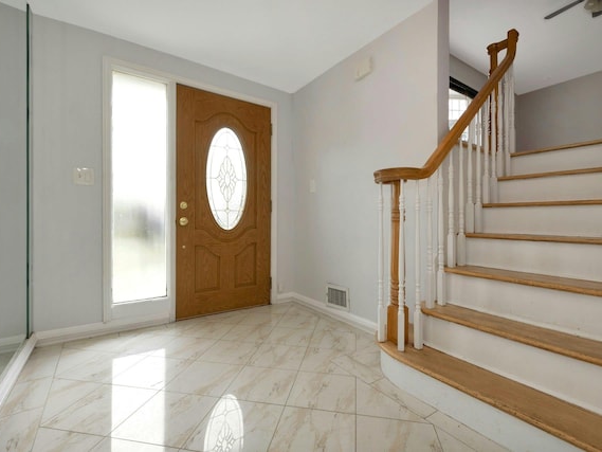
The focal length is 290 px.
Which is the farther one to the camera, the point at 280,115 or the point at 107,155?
the point at 280,115

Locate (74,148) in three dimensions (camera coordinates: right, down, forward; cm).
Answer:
(-167, -57, 220)

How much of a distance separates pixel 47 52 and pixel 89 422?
94.5 inches

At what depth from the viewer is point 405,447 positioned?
1.13 metres

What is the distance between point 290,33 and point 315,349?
2402 millimetres

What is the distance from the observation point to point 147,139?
2500 millimetres

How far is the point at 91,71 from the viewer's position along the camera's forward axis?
2.25 m

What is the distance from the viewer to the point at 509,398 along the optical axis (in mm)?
1133

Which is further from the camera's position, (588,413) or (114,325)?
(114,325)

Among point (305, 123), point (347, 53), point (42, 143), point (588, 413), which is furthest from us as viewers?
point (305, 123)

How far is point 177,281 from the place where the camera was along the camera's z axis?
2618 millimetres

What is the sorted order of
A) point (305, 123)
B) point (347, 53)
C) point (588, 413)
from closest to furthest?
point (588, 413) < point (347, 53) < point (305, 123)

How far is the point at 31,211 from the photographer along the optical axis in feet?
6.75

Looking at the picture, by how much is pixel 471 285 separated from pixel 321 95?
7.31 feet

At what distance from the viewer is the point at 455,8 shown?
7.79 ft

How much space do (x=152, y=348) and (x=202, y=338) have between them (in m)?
0.34

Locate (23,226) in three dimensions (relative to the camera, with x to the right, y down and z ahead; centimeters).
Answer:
(-183, 0, 197)

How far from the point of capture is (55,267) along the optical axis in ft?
7.00

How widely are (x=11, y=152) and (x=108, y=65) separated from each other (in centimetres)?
98

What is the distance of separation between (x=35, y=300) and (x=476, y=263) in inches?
117

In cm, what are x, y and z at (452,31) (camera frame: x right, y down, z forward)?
(140, -180, 270)

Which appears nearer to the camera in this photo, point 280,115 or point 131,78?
point 131,78

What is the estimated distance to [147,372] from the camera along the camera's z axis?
1.74 meters
